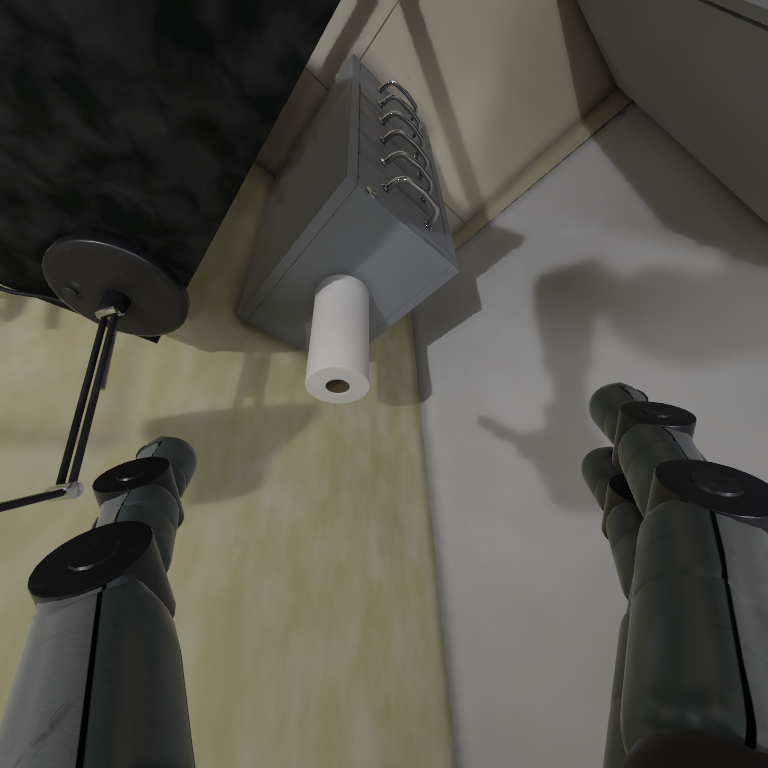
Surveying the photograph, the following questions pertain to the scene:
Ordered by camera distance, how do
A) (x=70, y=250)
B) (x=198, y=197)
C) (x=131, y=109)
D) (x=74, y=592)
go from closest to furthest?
(x=74, y=592), (x=131, y=109), (x=198, y=197), (x=70, y=250)

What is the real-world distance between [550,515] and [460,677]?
0.377 metres

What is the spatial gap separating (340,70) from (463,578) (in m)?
1.283

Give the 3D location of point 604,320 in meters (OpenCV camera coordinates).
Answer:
(0.475, -0.137, 0.801)

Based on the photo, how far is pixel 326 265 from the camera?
2.335ft

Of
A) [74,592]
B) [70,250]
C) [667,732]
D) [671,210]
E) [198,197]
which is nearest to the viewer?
[667,732]

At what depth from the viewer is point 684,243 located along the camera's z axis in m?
0.735

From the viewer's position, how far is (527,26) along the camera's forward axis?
902 millimetres

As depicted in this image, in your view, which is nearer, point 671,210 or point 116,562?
point 116,562

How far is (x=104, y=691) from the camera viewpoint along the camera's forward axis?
48mm

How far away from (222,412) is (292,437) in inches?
5.90

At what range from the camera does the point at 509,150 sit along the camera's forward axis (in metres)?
1.130

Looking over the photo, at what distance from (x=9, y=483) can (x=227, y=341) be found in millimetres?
404

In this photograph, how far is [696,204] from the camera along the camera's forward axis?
745mm

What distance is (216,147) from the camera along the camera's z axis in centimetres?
37.7

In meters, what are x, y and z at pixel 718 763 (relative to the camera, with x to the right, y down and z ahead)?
(0.028, 0.031, 0.031)

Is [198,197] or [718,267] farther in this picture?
[718,267]

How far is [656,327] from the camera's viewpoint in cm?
71.6

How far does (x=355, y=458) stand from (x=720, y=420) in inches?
26.57

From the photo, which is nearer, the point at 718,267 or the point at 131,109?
the point at 131,109

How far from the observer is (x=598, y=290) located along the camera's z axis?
83.8cm

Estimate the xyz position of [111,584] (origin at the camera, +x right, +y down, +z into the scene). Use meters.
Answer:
(-0.048, 0.036, 0.066)

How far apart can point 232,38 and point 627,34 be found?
789mm
